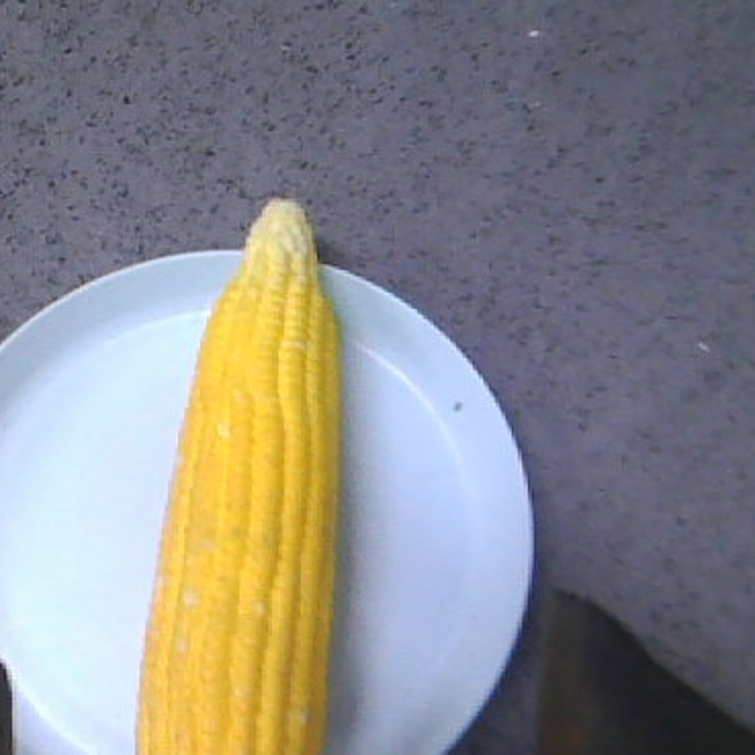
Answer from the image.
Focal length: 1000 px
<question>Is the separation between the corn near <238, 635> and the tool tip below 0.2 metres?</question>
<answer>Yes.</answer>
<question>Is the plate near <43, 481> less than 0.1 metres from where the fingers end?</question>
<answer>No.</answer>
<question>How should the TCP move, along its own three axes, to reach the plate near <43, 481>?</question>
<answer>0.075 metres left / 0.058 metres down / 0.200 metres forward.</answer>
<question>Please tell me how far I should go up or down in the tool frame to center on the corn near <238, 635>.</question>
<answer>0.069 metres down.</answer>
